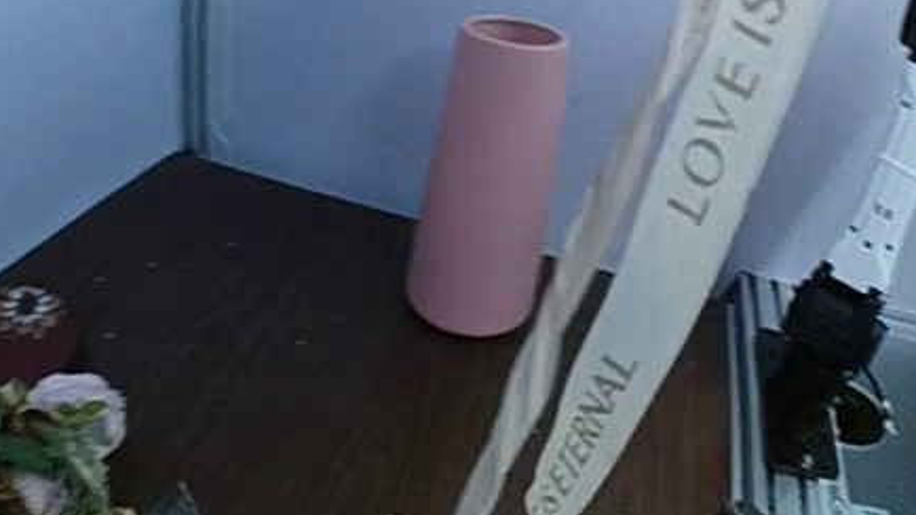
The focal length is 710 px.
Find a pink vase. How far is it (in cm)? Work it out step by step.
Pixel: (480, 243)
Edges: (461, 334), (524, 22)
Size in pixels = √((524 − 461)² + (334 − 22)²) = 318 px
Real size ≈ 27.9 cm
Distance = focal length × real size ÷ size in pixels = 710 × 27.9 ÷ 318 = 62.3 cm
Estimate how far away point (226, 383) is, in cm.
54.6
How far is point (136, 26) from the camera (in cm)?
76.3
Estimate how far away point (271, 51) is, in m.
0.86
